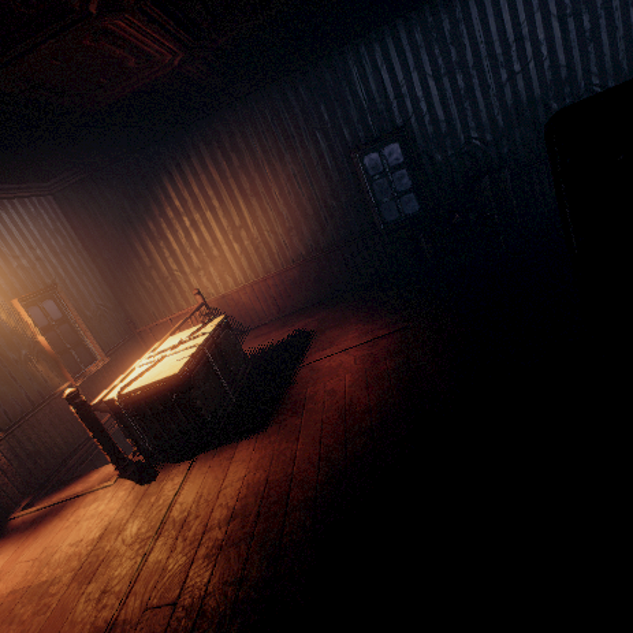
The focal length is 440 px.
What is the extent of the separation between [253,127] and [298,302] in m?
3.20

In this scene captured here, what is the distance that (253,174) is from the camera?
8.25 metres

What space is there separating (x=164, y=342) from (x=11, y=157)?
126 inches

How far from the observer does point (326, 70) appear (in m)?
7.70

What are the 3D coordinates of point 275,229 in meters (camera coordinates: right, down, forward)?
(-0.76, -1.61, 8.52)

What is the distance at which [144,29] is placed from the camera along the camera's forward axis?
4598 millimetres

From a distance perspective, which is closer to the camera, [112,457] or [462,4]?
[112,457]

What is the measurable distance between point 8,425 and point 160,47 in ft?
16.4

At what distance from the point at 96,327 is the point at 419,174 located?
648cm

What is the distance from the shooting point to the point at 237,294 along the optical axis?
29.2ft

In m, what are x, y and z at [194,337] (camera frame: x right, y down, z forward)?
(-1.60, 0.29, 5.82)

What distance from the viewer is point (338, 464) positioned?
3.49 m

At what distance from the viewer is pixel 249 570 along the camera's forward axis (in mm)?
2777

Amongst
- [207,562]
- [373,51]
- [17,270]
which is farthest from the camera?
[373,51]

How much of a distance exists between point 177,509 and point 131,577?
0.72 metres

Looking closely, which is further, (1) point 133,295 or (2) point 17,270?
(1) point 133,295

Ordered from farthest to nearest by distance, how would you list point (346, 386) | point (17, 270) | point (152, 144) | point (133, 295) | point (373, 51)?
point (133, 295)
point (152, 144)
point (373, 51)
point (17, 270)
point (346, 386)

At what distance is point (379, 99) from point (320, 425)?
19.6 feet

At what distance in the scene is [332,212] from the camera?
8.36m

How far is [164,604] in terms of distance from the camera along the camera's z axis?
2.80m

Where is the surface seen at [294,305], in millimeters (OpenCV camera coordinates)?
(-431, -183, 8903)

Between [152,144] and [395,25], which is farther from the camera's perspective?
[152,144]

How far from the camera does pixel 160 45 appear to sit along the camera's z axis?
511 cm
